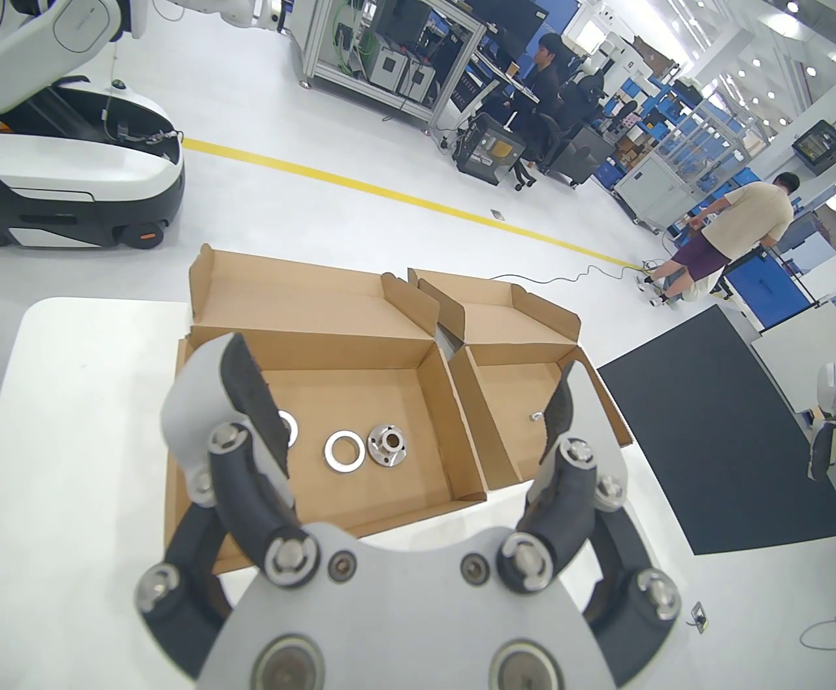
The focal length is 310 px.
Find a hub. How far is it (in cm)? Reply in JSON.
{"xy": [387, 446], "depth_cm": 39.2}
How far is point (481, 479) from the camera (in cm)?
37.8
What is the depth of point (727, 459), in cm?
93.5
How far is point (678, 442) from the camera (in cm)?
106.7
